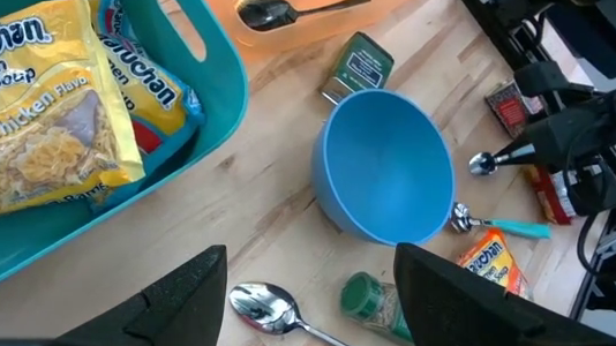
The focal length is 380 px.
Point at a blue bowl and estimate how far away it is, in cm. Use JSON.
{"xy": [382, 165], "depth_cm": 41.0}
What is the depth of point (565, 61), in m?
0.646
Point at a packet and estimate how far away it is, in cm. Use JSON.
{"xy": [23, 126], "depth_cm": 22.9}
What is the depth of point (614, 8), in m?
1.358
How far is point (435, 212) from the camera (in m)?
0.360
